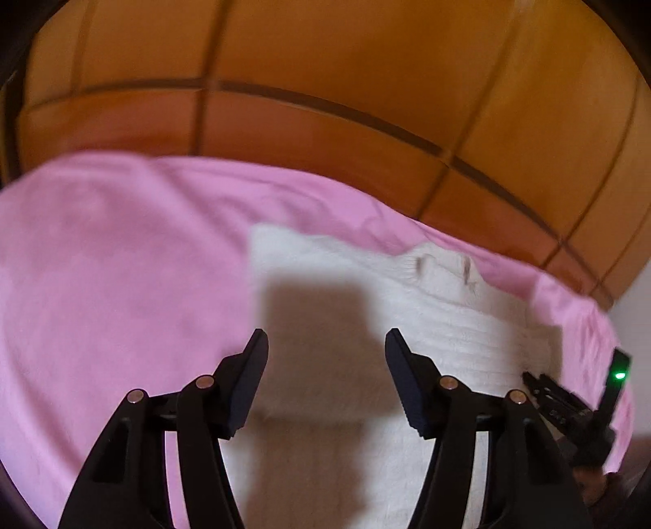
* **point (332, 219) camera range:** 32.5 cm
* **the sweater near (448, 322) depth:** 23.8 cm
